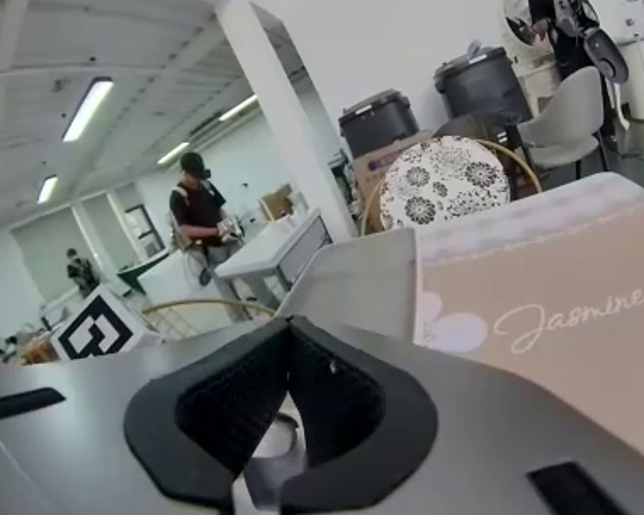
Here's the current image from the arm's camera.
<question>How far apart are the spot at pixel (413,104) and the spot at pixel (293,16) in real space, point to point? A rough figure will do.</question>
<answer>1.5 m.</answer>
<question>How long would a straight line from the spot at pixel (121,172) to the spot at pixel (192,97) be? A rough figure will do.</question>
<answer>2.1 m.</answer>
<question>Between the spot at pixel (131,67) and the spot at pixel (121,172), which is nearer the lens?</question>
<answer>The spot at pixel (131,67).</answer>
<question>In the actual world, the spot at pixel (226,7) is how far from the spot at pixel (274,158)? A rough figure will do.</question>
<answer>3.5 m.</answer>
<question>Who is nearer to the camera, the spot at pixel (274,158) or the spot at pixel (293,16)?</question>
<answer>The spot at pixel (293,16).</answer>
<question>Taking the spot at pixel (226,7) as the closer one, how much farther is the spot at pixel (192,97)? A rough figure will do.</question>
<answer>1.9 m.</answer>
